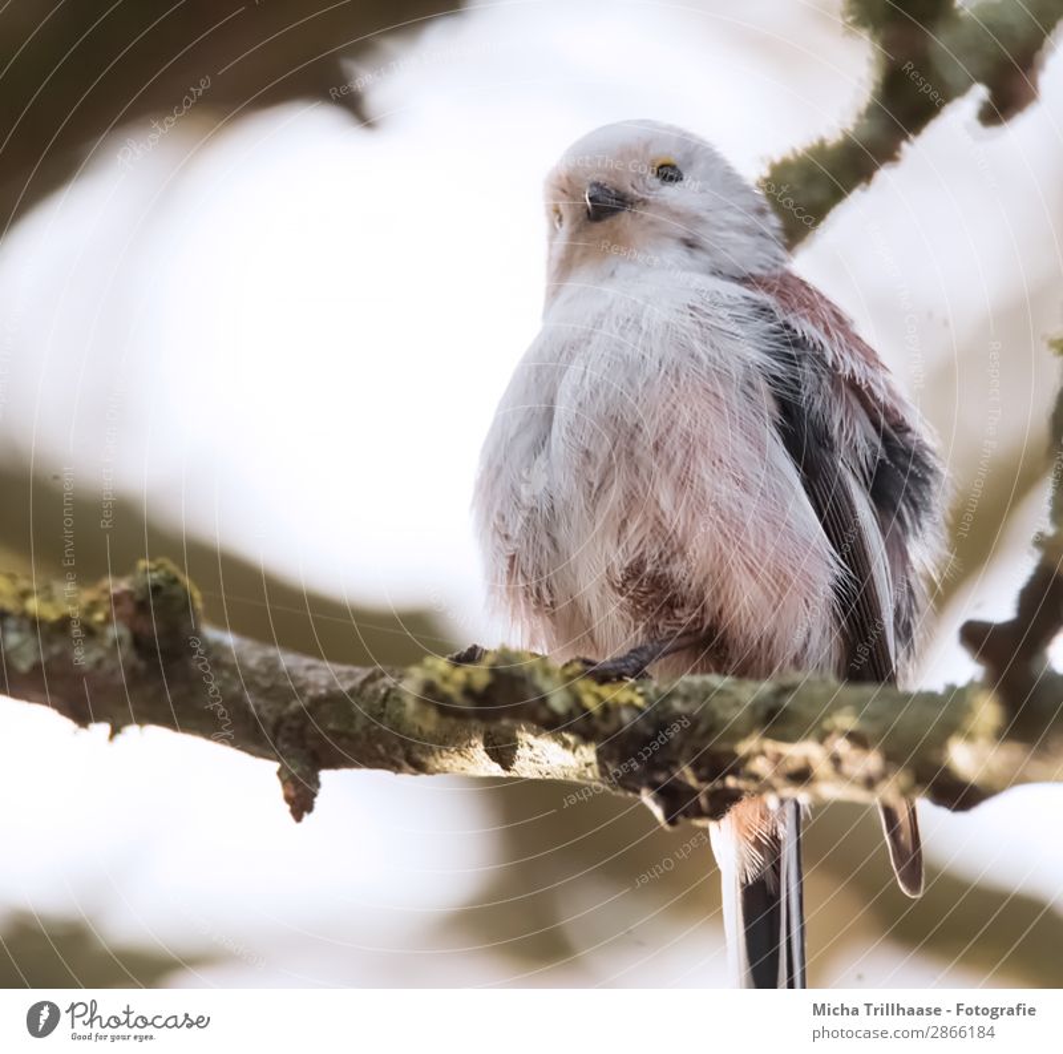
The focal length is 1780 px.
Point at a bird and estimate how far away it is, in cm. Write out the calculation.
Location: (706, 479)
Endpoints: (619, 126), (805, 984)
Span in the image = √((805 - 619)² + (984 - 126)²) = 878 px
Real span ≈ 10.0 cm
Distance = focal length × real span / span in the image = 1780 × 10.0 / 878 = 20.3 cm
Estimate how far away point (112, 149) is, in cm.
20.7
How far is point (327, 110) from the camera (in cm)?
20.9
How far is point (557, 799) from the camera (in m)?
0.204
